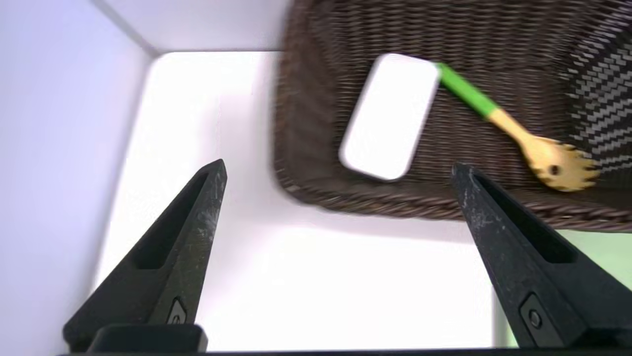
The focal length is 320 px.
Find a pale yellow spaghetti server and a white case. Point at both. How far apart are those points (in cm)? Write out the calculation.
Pale yellow spaghetti server: at (560, 164), depth ≈ 28.4 cm
White case: at (385, 127), depth ≈ 29.4 cm
Gap in the image plane ≈ 16.0 cm
Depth gap = 29.4 - 28.4 = 1.0 cm
Total distance = √(gap in the image plane² + depth gap²) = √(16.0² + 1.0²) = 16.0 cm
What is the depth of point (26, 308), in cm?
30.5
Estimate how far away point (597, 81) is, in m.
0.280
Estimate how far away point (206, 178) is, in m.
0.111
